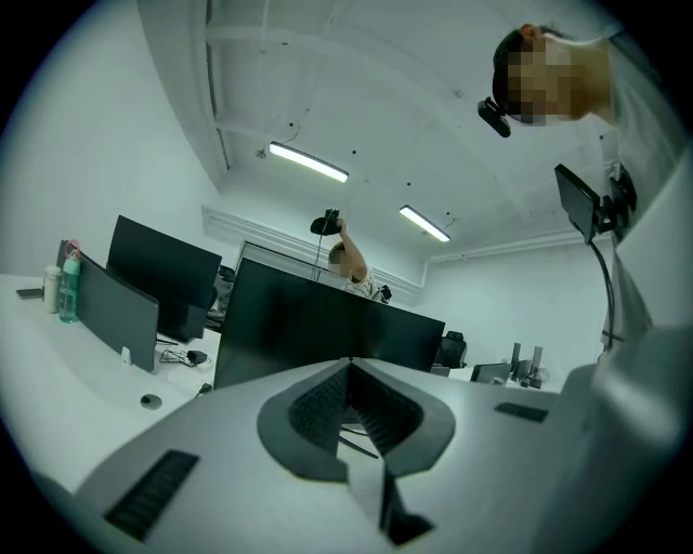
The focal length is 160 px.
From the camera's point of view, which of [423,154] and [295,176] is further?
[295,176]

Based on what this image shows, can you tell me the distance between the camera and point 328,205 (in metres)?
3.635

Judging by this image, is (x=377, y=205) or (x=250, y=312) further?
(x=377, y=205)

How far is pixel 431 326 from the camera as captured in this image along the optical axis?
48.1cm

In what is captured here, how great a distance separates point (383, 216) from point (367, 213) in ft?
1.282

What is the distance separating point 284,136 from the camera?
218.6 cm

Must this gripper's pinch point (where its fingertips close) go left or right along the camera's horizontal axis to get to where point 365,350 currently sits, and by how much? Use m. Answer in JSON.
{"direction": "right", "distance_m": 0.041}

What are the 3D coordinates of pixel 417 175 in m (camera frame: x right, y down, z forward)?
(1.189, -1.728, 2.386)

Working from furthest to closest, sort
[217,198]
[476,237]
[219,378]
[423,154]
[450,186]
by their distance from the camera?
[476,237]
[217,198]
[450,186]
[423,154]
[219,378]

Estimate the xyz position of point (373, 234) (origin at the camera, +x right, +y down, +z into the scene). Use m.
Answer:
(0.646, -1.084, 3.974)

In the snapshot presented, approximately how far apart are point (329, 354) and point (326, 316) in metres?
0.099

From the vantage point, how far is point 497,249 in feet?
8.105

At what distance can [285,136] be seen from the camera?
2181mm

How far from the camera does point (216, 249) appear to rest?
2.957m

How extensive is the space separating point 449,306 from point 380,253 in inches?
83.18

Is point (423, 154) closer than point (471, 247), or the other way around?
point (423, 154)

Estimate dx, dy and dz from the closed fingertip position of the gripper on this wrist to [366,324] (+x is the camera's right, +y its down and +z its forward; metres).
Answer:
(0.042, 0.067, 0.303)

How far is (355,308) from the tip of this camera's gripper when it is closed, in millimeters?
295

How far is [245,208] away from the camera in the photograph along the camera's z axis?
304.6 centimetres

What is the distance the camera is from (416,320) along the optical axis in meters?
0.461

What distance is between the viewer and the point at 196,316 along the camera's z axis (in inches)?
21.00

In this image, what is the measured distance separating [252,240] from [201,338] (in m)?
3.301

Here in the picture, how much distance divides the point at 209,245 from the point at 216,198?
1.027 m

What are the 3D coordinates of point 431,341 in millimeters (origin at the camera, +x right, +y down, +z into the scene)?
(277, 210, 484)

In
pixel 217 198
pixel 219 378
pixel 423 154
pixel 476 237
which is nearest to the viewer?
pixel 219 378

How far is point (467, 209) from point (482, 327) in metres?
2.353

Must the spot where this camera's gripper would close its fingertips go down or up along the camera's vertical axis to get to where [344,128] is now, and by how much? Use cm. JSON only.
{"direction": "up", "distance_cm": 224.9}
